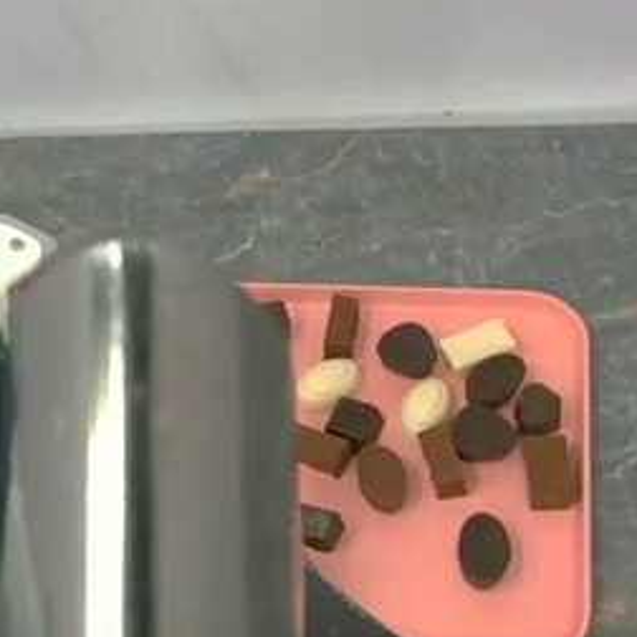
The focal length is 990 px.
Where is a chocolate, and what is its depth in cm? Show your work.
Position in the image: (484, 436)
Edges: (451, 433), (516, 433)
Size in the image = 516 − 451 = 65 px
True size ≈ 3.3 cm
Distance = focal length × true size / size in the image = 990 × 3.3 / 65 = 50.3 cm
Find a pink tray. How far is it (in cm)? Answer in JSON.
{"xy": [393, 562], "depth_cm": 49.1}
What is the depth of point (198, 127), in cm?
71.6
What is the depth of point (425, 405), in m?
0.52
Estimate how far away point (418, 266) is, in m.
0.60
